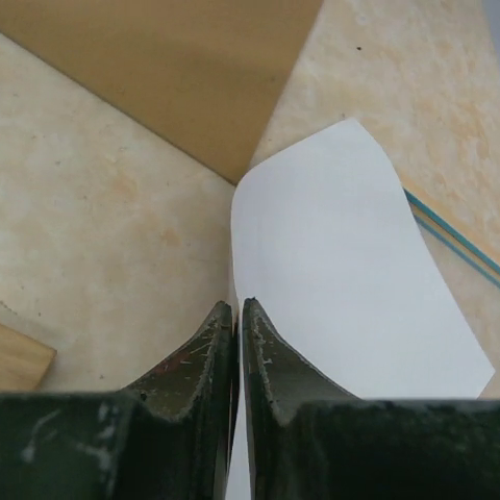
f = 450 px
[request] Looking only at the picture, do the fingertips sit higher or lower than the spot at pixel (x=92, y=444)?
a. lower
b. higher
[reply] b. higher
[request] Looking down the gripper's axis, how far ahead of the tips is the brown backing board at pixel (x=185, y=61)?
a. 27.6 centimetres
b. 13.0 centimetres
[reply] a. 27.6 centimetres
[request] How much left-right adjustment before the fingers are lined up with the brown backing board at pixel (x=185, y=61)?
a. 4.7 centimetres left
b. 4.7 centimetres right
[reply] a. 4.7 centimetres left
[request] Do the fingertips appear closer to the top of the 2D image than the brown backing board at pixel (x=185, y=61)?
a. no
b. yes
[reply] a. no
